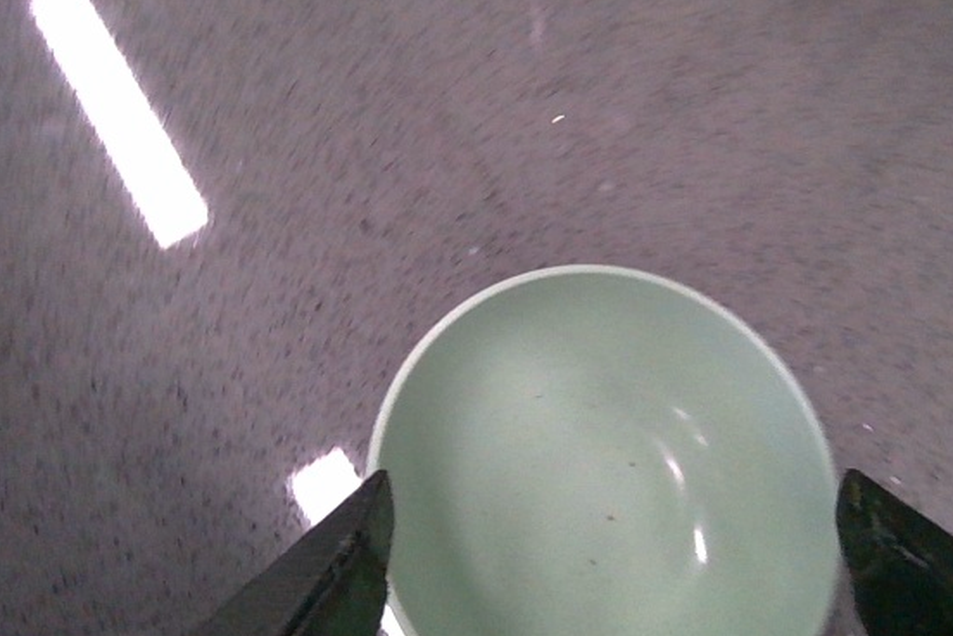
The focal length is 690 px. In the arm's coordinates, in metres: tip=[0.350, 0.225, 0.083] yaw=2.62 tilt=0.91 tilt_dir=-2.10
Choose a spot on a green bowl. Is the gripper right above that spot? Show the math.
Green bowl: at (606, 498)
Going straight down, the gripper lands at: (564, 558)
Gap right in the image ≈ 0.015 m
Gap up in the image ≈ 0.020 m
Image right, in the arm's axes = (cos(yaw), sin(yaw)) = (cos(2.62), sin(2.62)) = (-0.867, 0.498)
Image up, in the arm's axes = (-sin(yaw), cos(yaw)) = (-0.498, -0.867)
Move = gap right × image right + gap up × image up = 0.015 × (-0.867, 0.498) + 0.020 × (-0.498, -0.867) = (-0.023, -0.010) m
Goal = tip + move = (0.350, 0.225) + (-0.023, -0.010) = (0.327, 0.215) m
Distance to move = √((-0.023)² + (-0.010)²) = 0.025 m
Lined up (within 0.02 m)? 0.025 ≥ 0.02, so no
